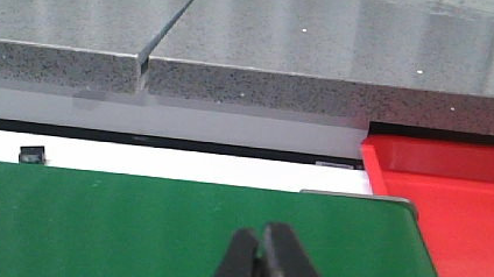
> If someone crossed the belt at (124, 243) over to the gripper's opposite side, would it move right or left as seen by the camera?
Right
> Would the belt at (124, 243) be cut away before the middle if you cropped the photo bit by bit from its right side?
No
